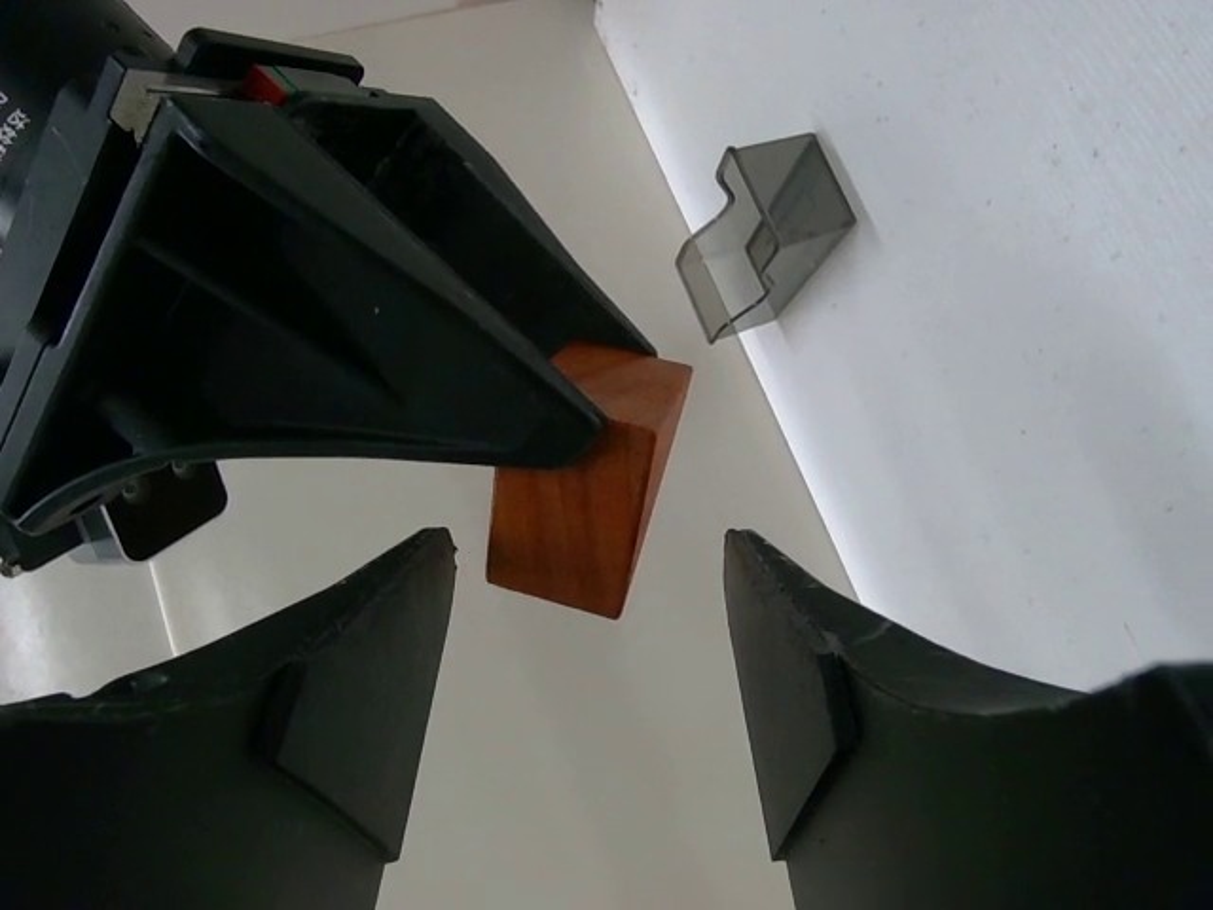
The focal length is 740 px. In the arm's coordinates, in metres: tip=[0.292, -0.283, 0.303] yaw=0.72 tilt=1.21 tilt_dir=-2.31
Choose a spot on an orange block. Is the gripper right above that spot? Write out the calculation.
Orange block: pixel (579, 486)
Spot straight below the gripper: (582, 546)
Gap right in the picture ≈ -0.004 m
Gap up in the picture ≈ 0.017 m
Picture right, in the arm's axes = (cos(yaw), sin(yaw)) = (cos(0.72), sin(0.72)) = (0.752, 0.659)
Picture up, in the arm's axes = (-sin(yaw), cos(yaw)) = (-0.659, 0.752)
Move = gap right * picture right + gap up * picture up = -0.004 * (0.752, 0.659) + 0.017 * (-0.659, 0.752) = (-0.014, 0.010) m
New position = tip + move = (0.292, -0.283) + (-0.014, 0.010) = (0.278, -0.273) m
Distance to move = sqrt((-0.014)^2 + 0.010^2) = 0.017 m
Lined up (within 0.02 m)? 0.017 < 0.02, so yes
